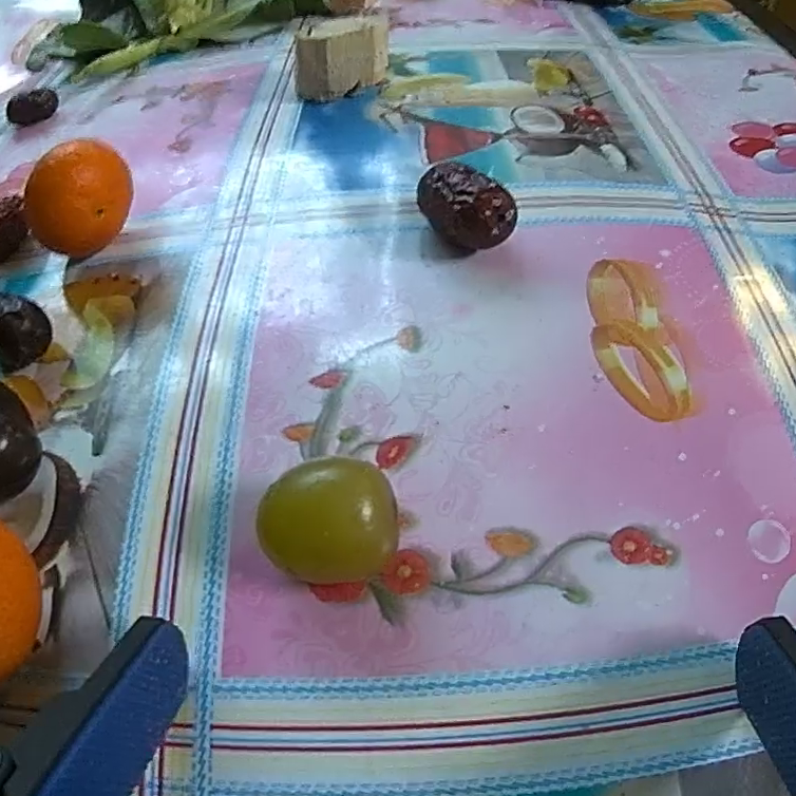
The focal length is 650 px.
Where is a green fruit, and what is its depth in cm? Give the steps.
Position in the image: (327, 520)
Edge pixels: (325, 583), (330, 457)
Span in pixels = √((330 - 325)² + (583 - 457)²) = 126 px
True span ≈ 2.1 cm
Depth = focal length × true span / span in pixels = 650 × 2.1 / 126 = 10.8 cm
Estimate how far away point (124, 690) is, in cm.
8.0
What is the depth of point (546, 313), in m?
0.15
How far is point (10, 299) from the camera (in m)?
0.14
